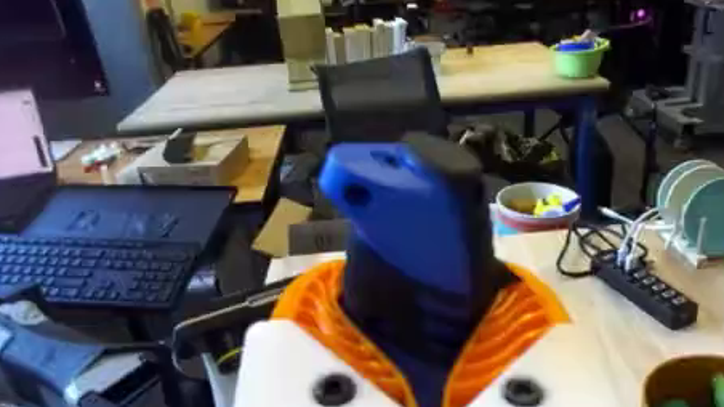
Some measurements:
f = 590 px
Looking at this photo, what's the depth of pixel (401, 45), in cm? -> 203.9 cm
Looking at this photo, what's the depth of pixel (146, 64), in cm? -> 296.3 cm
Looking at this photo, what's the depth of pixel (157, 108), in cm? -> 204.3 cm
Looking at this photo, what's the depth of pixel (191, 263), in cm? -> 97.2 cm
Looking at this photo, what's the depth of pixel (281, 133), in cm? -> 168.7 cm
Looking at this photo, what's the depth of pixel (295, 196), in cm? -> 140.5 cm
